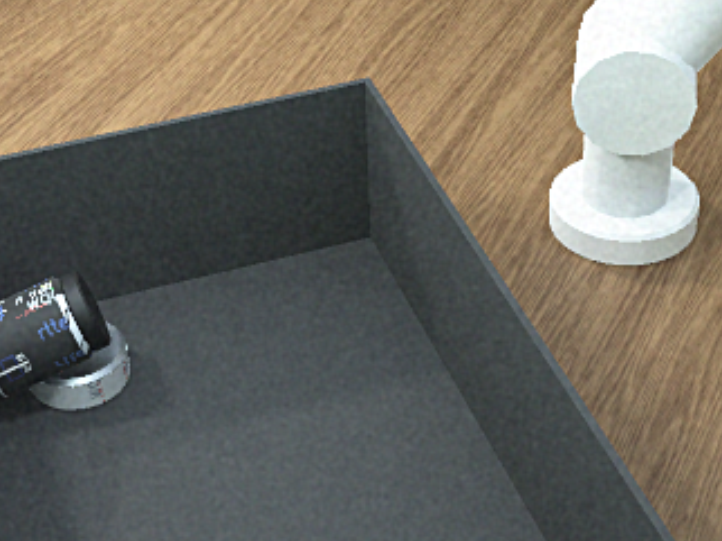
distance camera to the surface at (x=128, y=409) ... 4.4ft.
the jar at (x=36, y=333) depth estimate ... 4.1ft.
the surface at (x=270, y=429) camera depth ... 4.3ft.
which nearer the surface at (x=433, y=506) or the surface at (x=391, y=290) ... The surface at (x=433, y=506).
